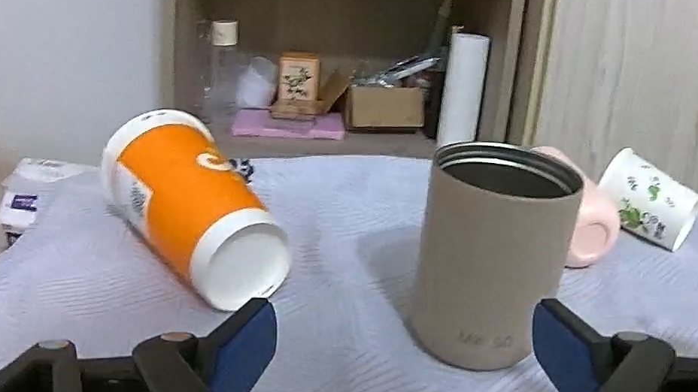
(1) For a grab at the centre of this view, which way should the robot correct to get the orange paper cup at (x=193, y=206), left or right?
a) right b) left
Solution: b) left
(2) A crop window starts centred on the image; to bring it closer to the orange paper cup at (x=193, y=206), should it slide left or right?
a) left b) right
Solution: a) left
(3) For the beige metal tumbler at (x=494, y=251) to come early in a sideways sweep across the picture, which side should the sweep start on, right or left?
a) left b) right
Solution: b) right
